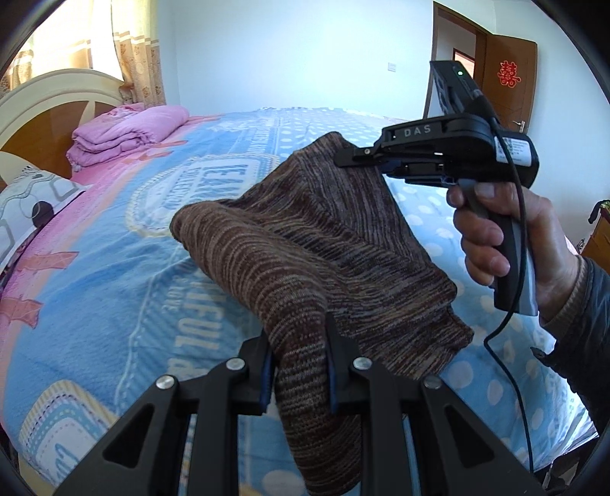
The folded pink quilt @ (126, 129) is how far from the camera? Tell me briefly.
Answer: I'd estimate 24.1 inches.
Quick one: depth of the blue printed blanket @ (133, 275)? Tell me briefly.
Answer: 9.5 inches or so.
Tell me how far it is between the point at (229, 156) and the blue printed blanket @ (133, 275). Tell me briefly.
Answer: Close to 15.3 inches.
